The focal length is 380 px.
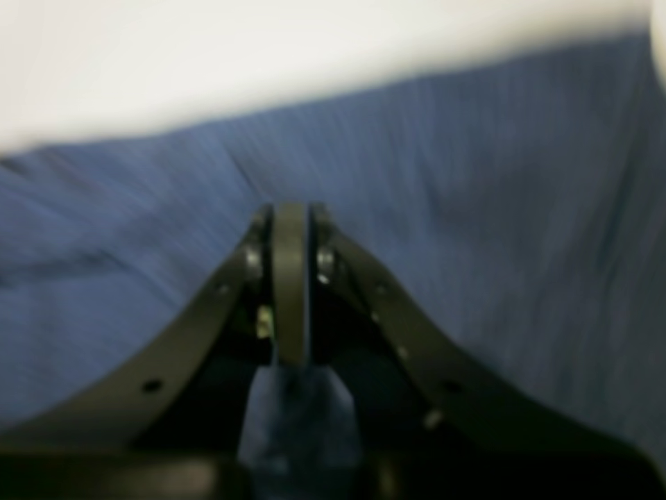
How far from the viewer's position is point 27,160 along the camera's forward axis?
23.6 centimetres

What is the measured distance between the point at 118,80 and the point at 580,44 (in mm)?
252

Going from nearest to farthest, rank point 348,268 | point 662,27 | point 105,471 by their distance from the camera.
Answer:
point 105,471, point 348,268, point 662,27

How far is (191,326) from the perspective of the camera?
7.1 cm

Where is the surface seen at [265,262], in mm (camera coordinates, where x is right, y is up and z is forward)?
(-17, -3, 94)

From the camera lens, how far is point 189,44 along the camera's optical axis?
221 mm

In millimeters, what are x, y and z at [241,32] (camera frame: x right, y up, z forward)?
(-53, 124, 215)

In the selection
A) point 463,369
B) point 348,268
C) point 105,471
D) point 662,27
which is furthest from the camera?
point 662,27

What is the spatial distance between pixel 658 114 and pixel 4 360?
0.380 metres

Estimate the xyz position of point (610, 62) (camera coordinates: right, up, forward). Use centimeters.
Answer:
(13.1, 8.8, 18.1)

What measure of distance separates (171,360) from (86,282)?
20.5 cm

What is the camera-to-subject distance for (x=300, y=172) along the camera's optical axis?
0.208 metres

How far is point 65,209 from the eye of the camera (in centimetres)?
23.0

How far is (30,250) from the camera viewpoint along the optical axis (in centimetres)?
23.2

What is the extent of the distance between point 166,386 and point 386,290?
0.152 ft

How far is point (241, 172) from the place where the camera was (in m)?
0.214

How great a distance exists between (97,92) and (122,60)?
0.081ft

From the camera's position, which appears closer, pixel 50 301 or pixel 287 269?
pixel 287 269

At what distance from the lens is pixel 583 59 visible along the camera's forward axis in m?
0.183

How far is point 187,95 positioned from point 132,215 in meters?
0.077

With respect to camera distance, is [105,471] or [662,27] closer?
[105,471]

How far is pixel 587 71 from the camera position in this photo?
0.600ft

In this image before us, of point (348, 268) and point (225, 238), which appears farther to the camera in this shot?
point (225, 238)
